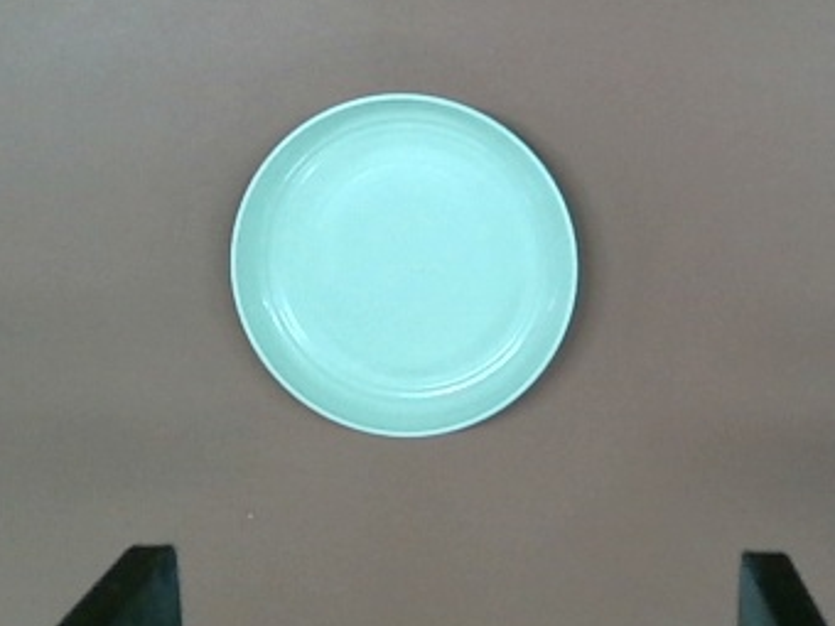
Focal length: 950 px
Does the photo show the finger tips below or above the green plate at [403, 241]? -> Below.
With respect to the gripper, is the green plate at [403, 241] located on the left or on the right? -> Left.
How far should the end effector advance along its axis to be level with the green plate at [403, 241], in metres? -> 0.405 m.
